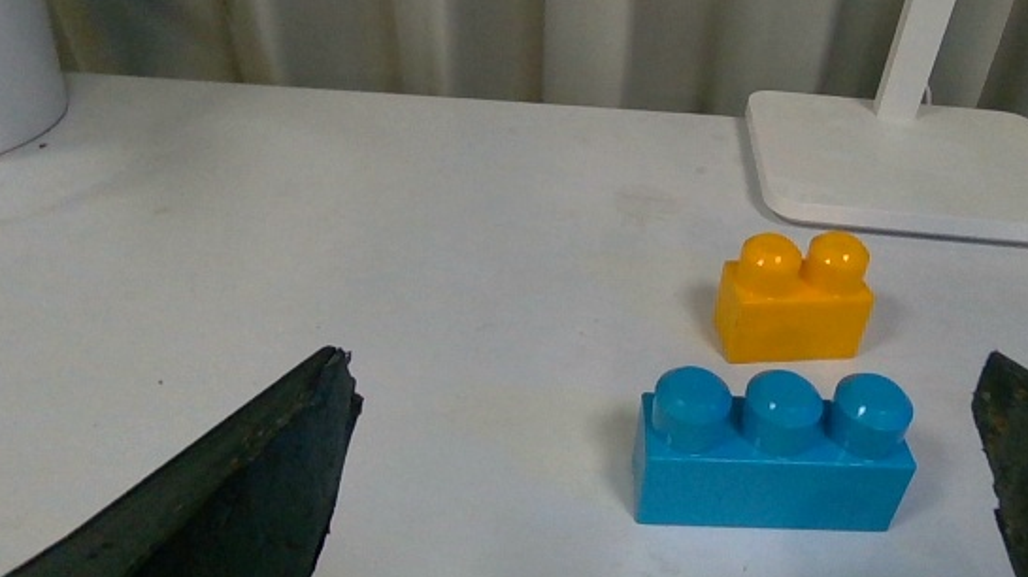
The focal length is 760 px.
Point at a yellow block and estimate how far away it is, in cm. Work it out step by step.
Pixel: (796, 296)
Edge pixels: (717, 297), (874, 297)
Apparent span = 874 - 717 = 157 px
Real span ≈ 7.1 cm
Depth = focal length * real span / apparent span = 760 * 7.1 / 157 = 34.4 cm
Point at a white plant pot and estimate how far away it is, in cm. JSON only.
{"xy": [14, 17], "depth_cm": 46.3}
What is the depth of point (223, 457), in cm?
7.5
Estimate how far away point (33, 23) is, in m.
0.48
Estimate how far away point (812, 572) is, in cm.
26.8
